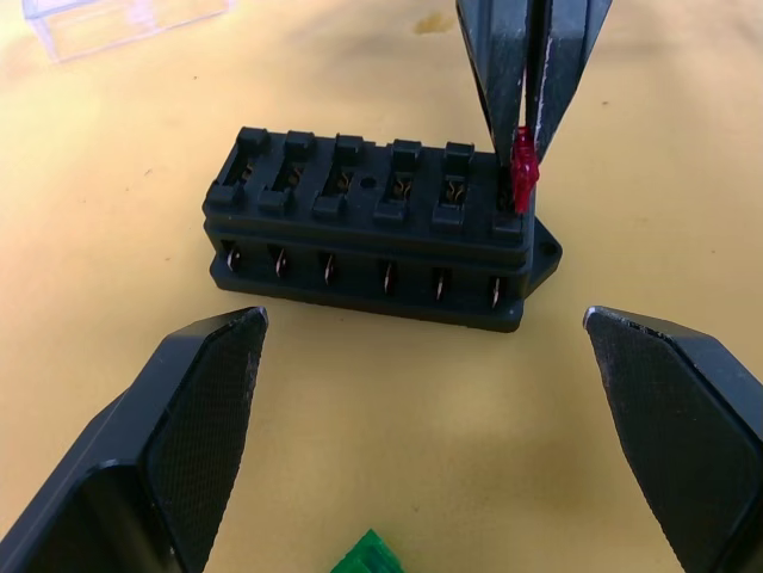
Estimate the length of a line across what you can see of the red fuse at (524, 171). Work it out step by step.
Actual span ≈ 2.1 cm
Edges: (524, 125), (524, 211)
Span in the image = 211 − 125 = 86 px
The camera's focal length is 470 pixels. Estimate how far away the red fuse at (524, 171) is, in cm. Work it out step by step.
Distance = focal length × actual span ÷ span in the image = 470 × 2.1 ÷ 86 = 11.5 cm
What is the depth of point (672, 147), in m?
0.154
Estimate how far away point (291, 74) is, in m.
0.190
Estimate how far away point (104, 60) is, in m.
0.204
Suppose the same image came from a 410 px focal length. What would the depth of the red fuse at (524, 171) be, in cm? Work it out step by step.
Distance = focal length × actual span ÷ span in the image = 410 × 2.1 ÷ 86 = 10.0 cm
